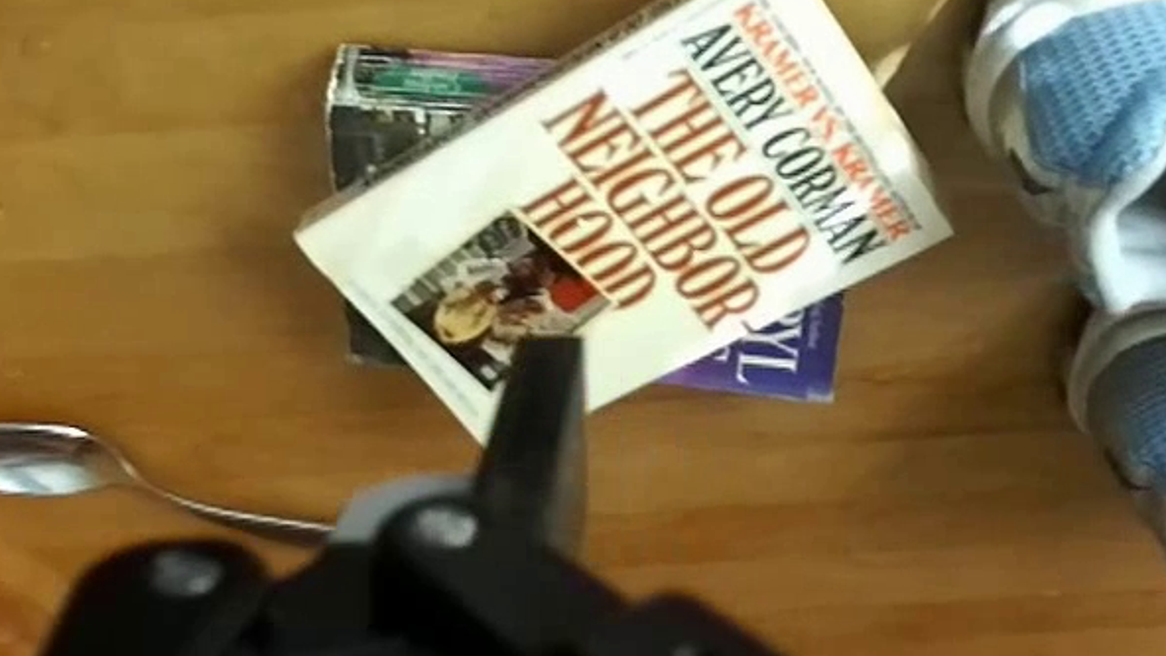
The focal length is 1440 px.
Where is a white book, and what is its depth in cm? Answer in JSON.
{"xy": [678, 194], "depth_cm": 43.7}
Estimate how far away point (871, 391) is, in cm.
54.9
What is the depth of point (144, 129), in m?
0.485
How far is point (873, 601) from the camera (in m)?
0.619
